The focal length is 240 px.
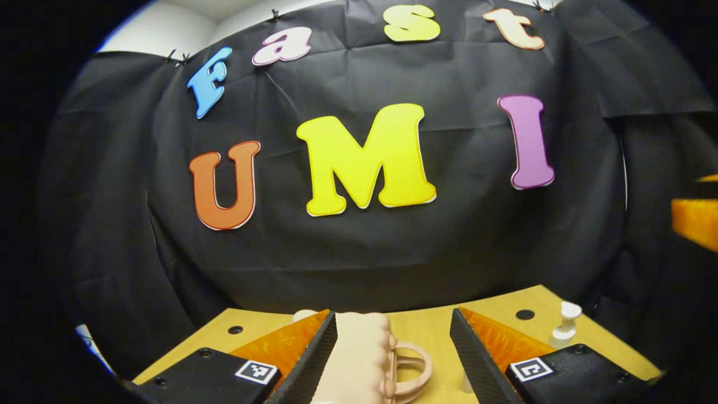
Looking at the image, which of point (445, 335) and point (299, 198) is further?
point (299, 198)

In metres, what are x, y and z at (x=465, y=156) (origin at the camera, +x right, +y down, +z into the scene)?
(0.254, -0.131, 0.519)

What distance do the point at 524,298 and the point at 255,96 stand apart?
3.434 ft

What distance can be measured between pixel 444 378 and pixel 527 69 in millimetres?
942

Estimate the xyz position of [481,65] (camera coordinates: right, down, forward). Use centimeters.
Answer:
(32.8, -46.2, 50.1)

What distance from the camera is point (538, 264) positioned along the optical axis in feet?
1.650

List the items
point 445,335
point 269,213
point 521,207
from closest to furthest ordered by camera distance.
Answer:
point 445,335 → point 521,207 → point 269,213

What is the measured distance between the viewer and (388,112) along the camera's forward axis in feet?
1.794

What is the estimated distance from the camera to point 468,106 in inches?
20.19

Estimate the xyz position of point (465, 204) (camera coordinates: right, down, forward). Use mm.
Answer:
(256, 4, 523)

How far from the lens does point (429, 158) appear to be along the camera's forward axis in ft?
1.750

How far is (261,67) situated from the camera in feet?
2.028

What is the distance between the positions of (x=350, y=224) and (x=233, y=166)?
1.346 feet

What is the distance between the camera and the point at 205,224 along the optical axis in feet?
2.114

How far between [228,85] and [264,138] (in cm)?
34.1

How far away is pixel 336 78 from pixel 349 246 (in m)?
0.516

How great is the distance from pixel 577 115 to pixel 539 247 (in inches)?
19.05

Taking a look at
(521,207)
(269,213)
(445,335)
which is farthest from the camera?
(269,213)

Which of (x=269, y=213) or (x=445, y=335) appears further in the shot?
(x=269, y=213)

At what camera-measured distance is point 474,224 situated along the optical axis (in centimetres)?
52.2

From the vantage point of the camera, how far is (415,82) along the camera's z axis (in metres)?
0.535

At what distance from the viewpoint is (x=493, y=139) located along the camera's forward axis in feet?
1.654
